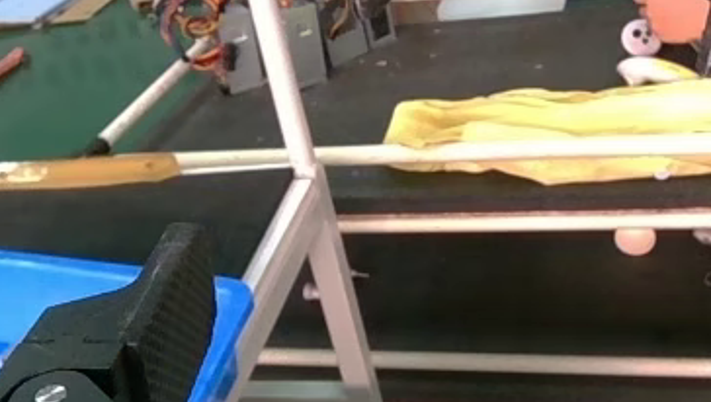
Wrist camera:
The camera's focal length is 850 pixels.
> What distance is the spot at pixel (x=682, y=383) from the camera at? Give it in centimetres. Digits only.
116.7
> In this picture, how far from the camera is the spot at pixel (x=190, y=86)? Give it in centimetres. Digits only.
150.6
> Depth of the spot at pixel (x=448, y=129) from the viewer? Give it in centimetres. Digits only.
114.6
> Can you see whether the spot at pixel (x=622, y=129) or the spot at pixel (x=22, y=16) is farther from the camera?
spot at pixel (x=22, y=16)
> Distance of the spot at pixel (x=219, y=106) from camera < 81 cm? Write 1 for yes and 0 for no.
0
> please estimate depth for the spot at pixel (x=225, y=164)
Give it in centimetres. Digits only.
89.8
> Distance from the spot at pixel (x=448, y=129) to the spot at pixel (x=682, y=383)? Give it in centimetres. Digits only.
49.1
